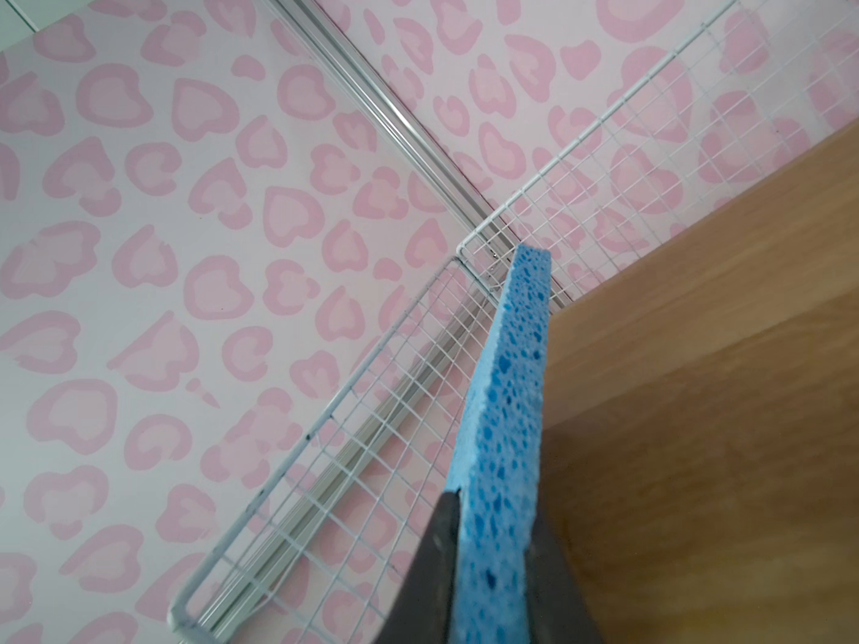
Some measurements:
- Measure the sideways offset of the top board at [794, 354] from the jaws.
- 8.2 centimetres to the right
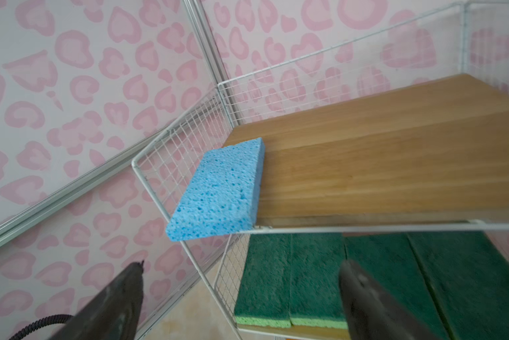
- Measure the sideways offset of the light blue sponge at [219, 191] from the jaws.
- 1.6 centimetres to the left
